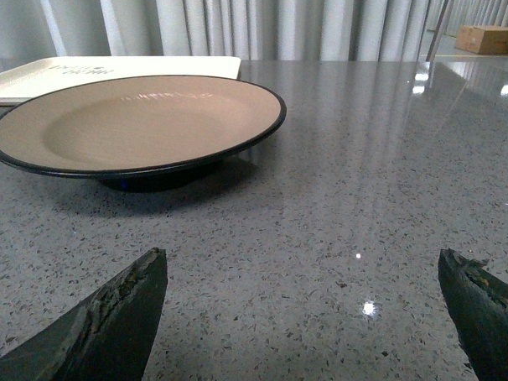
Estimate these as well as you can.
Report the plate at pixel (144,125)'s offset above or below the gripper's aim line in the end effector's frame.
down: 4.3 centimetres

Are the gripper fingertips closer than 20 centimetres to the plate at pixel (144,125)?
no

